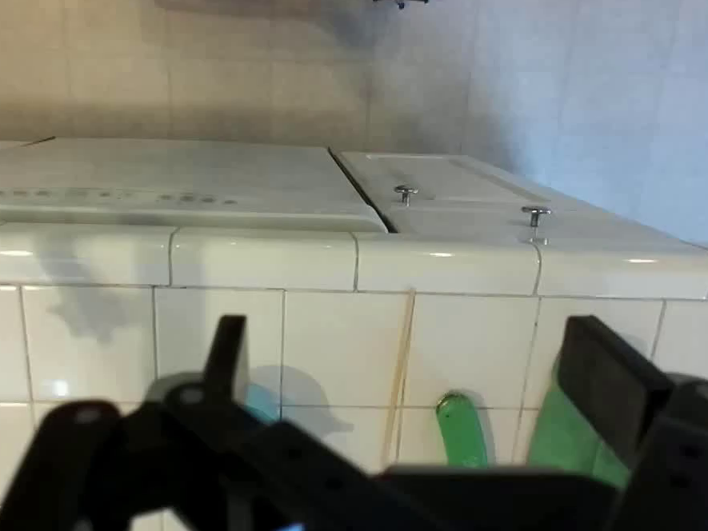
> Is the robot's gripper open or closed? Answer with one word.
Open
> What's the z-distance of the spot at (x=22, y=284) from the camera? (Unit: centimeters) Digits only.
47.2
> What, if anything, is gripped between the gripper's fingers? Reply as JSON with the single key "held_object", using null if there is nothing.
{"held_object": null}
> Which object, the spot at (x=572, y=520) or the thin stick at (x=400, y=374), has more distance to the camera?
thin stick at (x=400, y=374)
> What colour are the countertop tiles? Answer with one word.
White
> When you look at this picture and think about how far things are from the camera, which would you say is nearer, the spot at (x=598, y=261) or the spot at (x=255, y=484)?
spot at (x=255, y=484)
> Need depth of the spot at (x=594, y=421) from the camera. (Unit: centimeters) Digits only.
15.0
